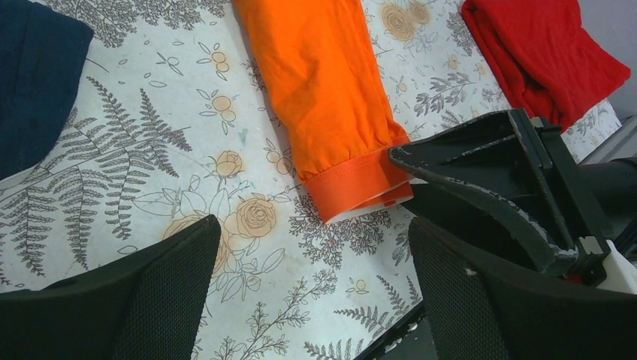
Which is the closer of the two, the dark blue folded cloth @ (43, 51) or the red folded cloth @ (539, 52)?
the dark blue folded cloth
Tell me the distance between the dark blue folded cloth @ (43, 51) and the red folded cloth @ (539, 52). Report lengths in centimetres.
47.4 centimeters
